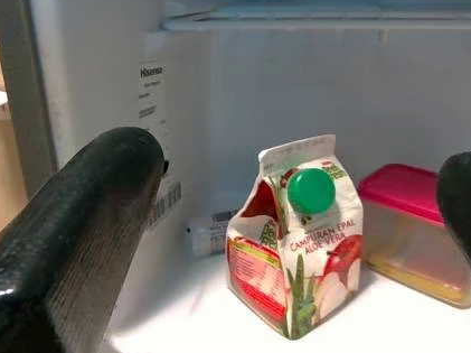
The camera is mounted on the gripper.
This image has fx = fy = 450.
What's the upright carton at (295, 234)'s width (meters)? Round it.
0.09 metres
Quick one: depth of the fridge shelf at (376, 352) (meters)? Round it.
0.27 metres
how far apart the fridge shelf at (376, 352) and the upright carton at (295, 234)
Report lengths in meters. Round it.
0.08 metres
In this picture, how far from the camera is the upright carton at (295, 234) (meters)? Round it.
0.28 metres
